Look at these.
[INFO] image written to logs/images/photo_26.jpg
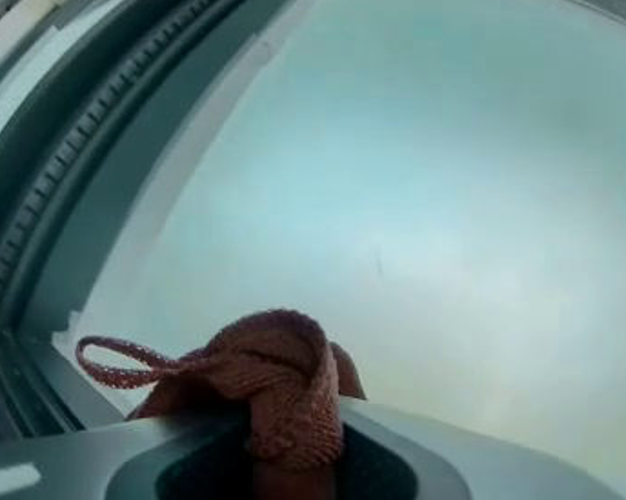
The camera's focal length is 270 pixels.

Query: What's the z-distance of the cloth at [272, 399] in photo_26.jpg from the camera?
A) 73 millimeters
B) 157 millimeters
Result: A
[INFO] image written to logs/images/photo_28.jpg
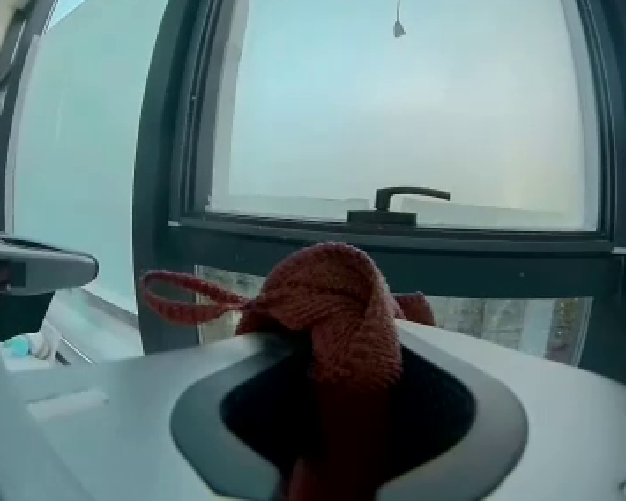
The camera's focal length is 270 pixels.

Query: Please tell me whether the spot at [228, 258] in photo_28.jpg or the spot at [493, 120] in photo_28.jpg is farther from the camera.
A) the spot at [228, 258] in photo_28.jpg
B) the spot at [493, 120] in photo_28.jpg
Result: A
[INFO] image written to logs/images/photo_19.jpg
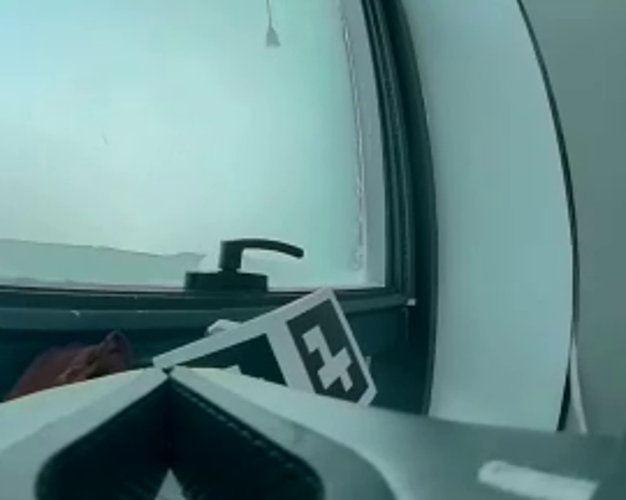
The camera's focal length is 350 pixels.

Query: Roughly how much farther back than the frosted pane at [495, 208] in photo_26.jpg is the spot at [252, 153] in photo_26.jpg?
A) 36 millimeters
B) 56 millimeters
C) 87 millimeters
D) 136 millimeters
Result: B
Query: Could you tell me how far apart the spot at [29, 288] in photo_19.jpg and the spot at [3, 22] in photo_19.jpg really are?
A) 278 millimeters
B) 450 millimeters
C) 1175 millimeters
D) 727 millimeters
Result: A
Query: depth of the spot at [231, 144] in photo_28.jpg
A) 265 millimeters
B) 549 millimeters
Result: B
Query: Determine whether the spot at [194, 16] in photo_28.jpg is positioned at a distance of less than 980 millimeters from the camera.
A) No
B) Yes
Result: B
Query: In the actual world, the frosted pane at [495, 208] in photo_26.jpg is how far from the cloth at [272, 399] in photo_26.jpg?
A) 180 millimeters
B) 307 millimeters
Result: A
